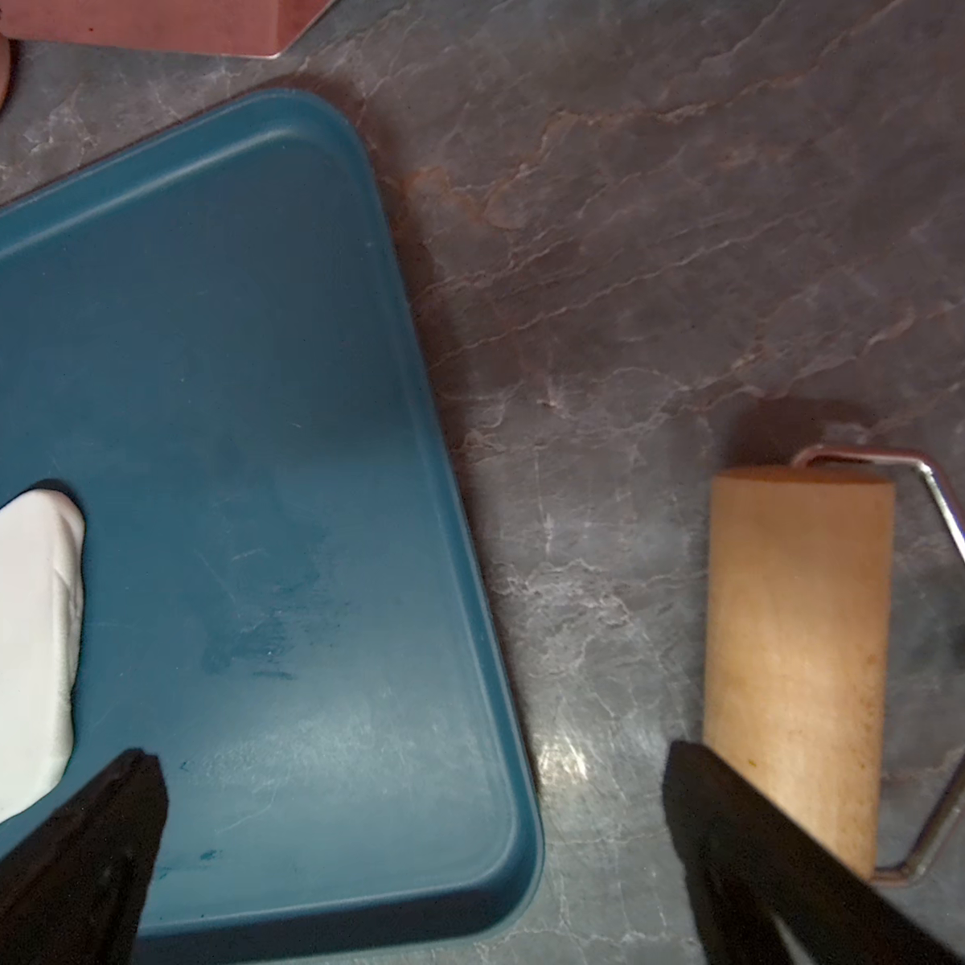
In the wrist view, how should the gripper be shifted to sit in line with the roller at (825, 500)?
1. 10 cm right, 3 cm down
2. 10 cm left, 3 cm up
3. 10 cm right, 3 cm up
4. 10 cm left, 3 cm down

3

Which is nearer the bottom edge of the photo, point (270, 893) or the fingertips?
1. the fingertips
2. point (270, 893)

2

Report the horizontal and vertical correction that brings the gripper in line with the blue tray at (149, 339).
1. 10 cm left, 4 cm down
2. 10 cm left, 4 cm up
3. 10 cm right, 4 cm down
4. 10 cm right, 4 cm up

2

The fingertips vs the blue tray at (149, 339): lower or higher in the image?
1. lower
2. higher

1

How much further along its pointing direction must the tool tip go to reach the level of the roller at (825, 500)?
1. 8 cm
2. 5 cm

2

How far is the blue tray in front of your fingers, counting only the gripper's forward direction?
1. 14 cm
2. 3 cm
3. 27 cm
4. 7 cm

1

